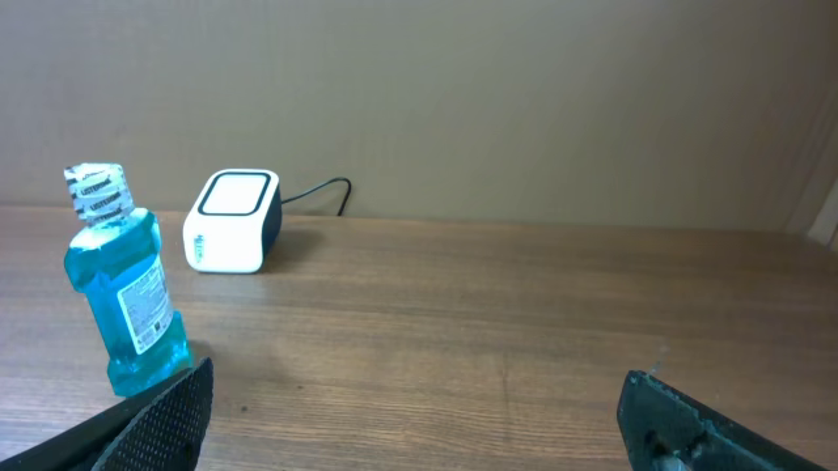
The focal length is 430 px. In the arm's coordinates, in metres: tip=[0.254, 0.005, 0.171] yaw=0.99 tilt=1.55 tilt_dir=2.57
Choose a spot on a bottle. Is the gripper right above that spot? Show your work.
Bottle: at (111, 259)
Where the gripper would land: below the picture
Offset right in the picture: about -0.198 m
Offset up in the picture: about 0.167 m
Picture right, in the arm's axes = (cos(yaw), sin(yaw)) = (cos(0.99), sin(0.99)) = (0.549, 0.836)
Picture up, in the arm's axes = (-sin(yaw), cos(yaw)) = (-0.836, 0.549)
Move = offset right * picture right + offset up * picture up = -0.198 * (0.549, 0.836) + 0.167 * (-0.836, 0.549) = (-0.248, -0.074) m
Target = tip + move = (0.254, 0.005) + (-0.248, -0.074) = (0.006, -0.069) m
Distance to move = sqrt((-0.248)^2 + (-0.074)^2) = 0.259 m
Lined up (within 0.02 m)? 0.259 >= 0.02, so no
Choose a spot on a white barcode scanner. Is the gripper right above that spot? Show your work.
White barcode scanner: at (233, 220)
Where the gripper would land: below the picture
Offset right in the picture: about -0.204 m
Offset up in the picture: about 0.360 m
Picture right, in the arm's axes = (cos(yaw), sin(yaw)) = (cos(0.99), sin(0.99)) = (0.549, 0.836)
Picture up, in the arm's axes = (-sin(yaw), cos(yaw)) = (-0.836, 0.549)
Move = offset right * picture right + offset up * picture up = -0.204 * (0.549, 0.836) + 0.360 * (-0.836, 0.549) = (-0.413, 0.027) m
Target = tip + move = (0.254, 0.005) + (-0.413, 0.027) = (-0.159, 0.032) m
Distance to move = sqrt((-0.413)^2 + 0.027^2) = 0.414 m
Lined up (within 0.02 m)? 0.414 >= 0.02, so no
